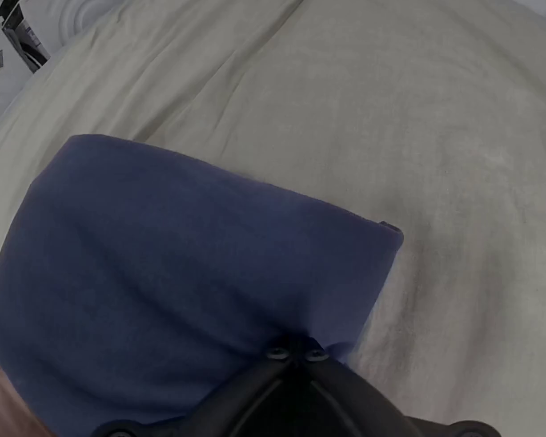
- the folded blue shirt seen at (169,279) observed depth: 0.11 meters
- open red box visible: No
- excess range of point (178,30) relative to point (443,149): 0.14 meters
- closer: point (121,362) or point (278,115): Point (121,362)
